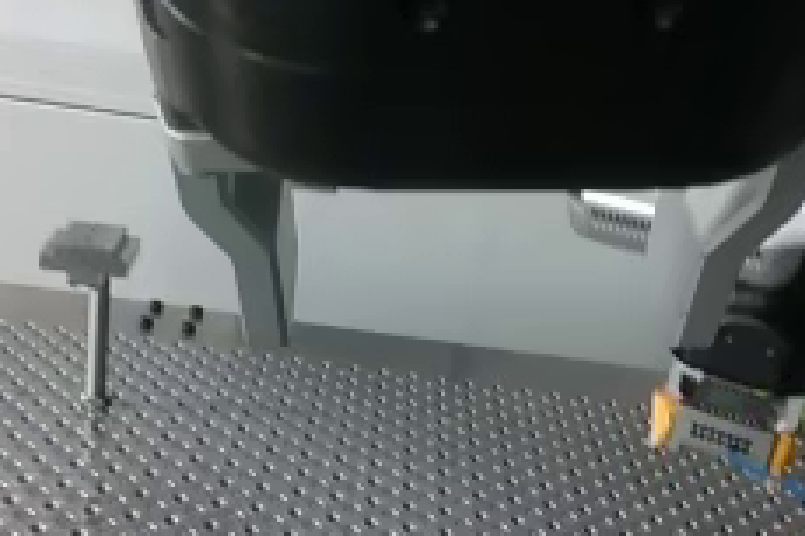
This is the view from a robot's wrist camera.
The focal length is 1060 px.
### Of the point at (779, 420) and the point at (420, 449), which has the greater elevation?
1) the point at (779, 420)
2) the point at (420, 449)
1) the point at (779, 420)

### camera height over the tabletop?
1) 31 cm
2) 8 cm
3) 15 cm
1) 31 cm

